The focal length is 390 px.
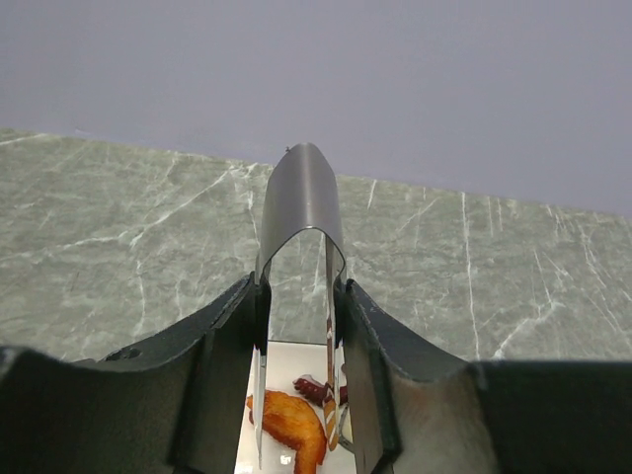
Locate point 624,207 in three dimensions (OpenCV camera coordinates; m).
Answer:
(0.546, -0.056, 0.673)

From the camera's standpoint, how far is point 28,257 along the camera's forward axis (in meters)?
0.379

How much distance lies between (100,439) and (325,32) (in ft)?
1.465

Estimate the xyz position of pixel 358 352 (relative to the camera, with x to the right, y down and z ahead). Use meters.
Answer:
(0.011, 0.027, 0.094)

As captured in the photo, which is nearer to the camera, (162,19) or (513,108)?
(162,19)

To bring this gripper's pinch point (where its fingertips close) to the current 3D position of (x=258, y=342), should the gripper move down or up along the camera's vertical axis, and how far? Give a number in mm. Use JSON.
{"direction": "down", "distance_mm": 20}

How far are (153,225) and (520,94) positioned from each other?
0.480 m

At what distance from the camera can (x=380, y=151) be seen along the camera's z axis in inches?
21.57

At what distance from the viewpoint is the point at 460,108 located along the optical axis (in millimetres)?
500

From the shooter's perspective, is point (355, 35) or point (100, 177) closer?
point (355, 35)

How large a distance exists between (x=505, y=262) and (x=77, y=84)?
0.591 meters

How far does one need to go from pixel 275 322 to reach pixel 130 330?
137mm

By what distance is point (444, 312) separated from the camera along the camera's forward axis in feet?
1.507

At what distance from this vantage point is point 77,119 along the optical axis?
0.479 m

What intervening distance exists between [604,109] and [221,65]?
0.500 meters

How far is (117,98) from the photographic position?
1.516ft

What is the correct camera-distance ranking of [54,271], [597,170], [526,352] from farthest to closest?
[597,170] → [526,352] → [54,271]

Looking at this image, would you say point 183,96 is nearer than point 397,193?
Yes

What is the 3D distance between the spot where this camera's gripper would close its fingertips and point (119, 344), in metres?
0.275

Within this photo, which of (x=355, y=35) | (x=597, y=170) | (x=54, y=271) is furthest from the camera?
(x=597, y=170)

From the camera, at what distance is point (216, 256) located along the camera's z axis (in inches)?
17.02

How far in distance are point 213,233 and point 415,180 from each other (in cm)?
31.8

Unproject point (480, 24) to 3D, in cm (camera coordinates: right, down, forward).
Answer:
(18.1, -23.4, 41.6)

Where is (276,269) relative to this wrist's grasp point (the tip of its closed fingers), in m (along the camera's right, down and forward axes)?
(-0.037, 0.016, 0.292)

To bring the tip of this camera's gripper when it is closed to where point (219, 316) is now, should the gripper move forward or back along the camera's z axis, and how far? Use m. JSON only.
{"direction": "back", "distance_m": 0.049}

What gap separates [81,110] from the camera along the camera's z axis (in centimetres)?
47.0

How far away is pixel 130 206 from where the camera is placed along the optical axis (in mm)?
445
